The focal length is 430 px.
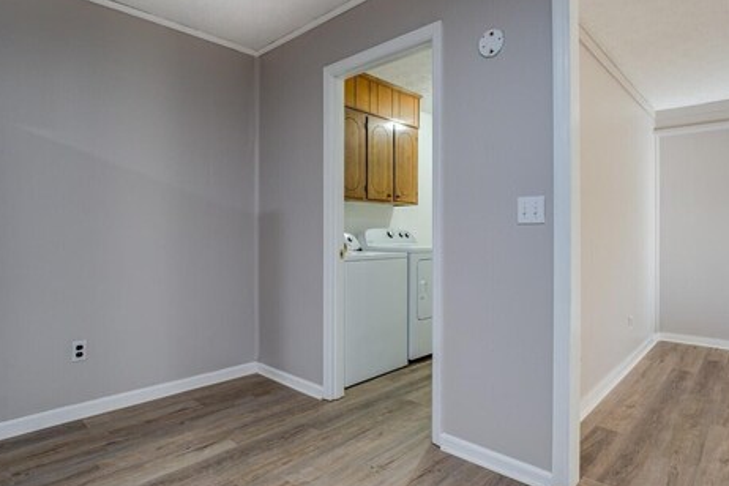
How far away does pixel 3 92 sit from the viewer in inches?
88.9

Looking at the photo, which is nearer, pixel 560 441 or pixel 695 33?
pixel 560 441

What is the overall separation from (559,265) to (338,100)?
171cm

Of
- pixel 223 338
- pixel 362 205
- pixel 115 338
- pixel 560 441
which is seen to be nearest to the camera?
pixel 560 441

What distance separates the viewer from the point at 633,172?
12.1 ft

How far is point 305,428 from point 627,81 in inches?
140

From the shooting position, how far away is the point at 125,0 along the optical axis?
259 centimetres

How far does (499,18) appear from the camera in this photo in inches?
76.1

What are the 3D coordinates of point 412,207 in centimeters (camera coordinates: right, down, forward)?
(52, -38, 468)

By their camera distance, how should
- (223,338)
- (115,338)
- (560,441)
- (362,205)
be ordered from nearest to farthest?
(560,441), (115,338), (223,338), (362,205)

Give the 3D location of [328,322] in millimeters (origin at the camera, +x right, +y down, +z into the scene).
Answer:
(-227, 513, 2772)

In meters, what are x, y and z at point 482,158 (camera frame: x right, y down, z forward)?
(0.54, -0.39, 2.00)

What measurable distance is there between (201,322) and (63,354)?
80cm

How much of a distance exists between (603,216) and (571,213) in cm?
143

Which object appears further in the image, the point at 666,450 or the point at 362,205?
the point at 362,205

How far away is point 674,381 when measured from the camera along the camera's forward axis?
320 cm

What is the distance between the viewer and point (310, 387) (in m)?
2.87

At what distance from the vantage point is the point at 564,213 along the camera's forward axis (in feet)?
5.66

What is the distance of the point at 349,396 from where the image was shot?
2.83 m

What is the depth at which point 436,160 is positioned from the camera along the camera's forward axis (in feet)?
7.18

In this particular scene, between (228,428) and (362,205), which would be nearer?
(228,428)

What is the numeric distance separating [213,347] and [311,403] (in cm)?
86

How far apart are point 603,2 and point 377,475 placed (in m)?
2.76
